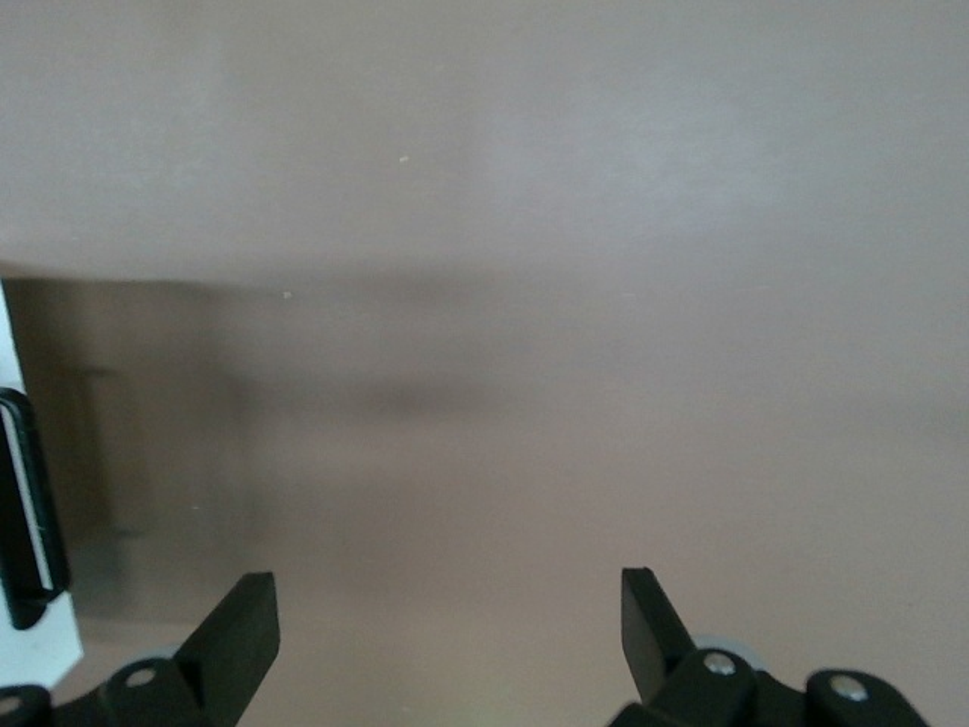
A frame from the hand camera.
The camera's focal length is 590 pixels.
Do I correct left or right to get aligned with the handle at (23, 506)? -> Left, no doubt.
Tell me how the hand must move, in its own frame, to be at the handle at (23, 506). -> Move the gripper 31.2 cm to the left, 6.7 cm down and 23.9 cm forward.
